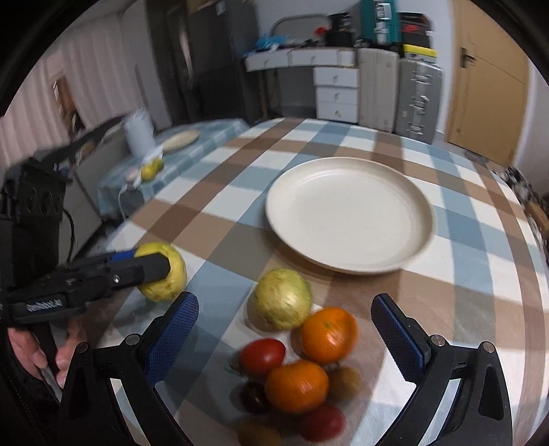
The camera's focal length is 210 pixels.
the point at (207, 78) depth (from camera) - 170.9 cm.
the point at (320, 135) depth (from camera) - 43.3 cm.
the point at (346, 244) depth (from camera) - 21.7 cm.
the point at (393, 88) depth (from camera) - 116.4 cm.
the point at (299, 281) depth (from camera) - 14.7 cm.
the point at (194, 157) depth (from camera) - 69.6 cm.
